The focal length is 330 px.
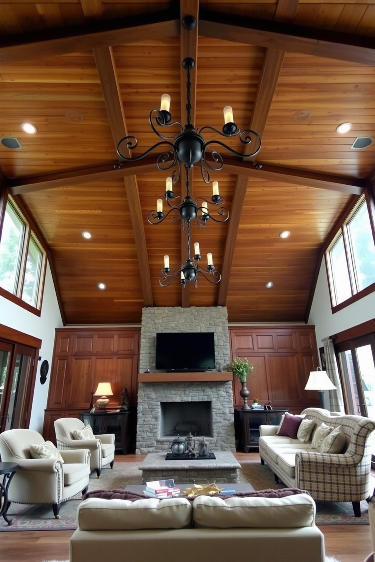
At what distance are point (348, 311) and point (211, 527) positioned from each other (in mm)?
5351

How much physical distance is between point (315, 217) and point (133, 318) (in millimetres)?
4711

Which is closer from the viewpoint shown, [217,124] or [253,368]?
[217,124]

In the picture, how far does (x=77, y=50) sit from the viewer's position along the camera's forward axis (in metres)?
3.32

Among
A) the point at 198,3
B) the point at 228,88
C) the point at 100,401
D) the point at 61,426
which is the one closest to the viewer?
the point at 198,3

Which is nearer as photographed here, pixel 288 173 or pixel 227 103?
pixel 227 103

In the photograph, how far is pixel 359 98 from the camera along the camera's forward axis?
3992mm

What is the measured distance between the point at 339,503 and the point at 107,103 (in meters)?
5.43

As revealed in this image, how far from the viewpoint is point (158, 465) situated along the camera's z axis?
13.9 ft

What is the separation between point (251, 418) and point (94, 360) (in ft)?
12.0

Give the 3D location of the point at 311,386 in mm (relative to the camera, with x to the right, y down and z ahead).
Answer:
(2025, 1723, 5359)

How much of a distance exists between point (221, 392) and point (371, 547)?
434cm

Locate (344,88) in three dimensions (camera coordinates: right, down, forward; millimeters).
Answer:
(1849, -2277, 3877)

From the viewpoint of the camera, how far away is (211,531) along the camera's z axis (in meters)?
1.58

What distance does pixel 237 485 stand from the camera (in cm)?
332

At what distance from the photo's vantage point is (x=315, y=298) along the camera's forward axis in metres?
7.61

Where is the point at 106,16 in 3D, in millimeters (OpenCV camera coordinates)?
(-783, -2566, 3189)

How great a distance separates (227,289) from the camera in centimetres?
730

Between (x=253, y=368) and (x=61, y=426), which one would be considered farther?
(x=253, y=368)

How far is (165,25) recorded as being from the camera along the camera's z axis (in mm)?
3197

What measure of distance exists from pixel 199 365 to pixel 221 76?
5.31 metres

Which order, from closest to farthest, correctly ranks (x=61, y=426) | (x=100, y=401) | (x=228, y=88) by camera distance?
(x=228, y=88), (x=61, y=426), (x=100, y=401)

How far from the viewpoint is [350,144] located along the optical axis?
4.65 m
